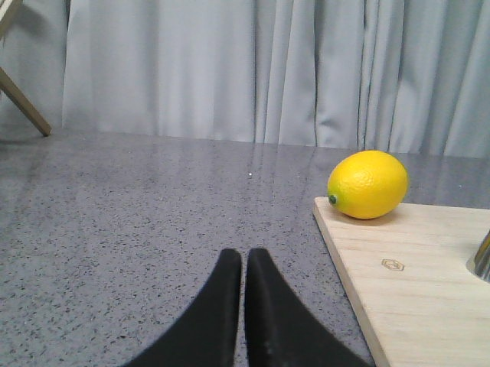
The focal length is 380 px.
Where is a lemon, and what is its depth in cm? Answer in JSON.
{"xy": [368, 183], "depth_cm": 35.4}
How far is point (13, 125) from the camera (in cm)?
72.9
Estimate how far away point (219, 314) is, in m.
0.075
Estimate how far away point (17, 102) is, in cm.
57.8
